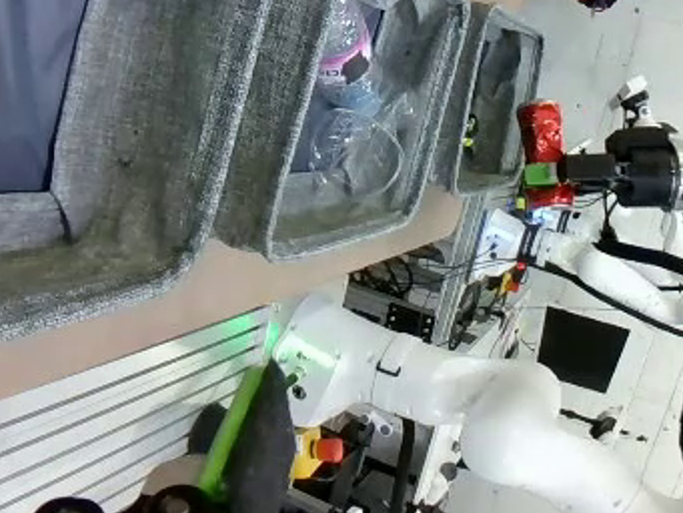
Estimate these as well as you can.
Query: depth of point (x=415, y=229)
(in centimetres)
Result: ~98.1 centimeters
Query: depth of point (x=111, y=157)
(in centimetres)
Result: ~38.5 centimeters
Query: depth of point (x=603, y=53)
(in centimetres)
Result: ~372.2 centimeters
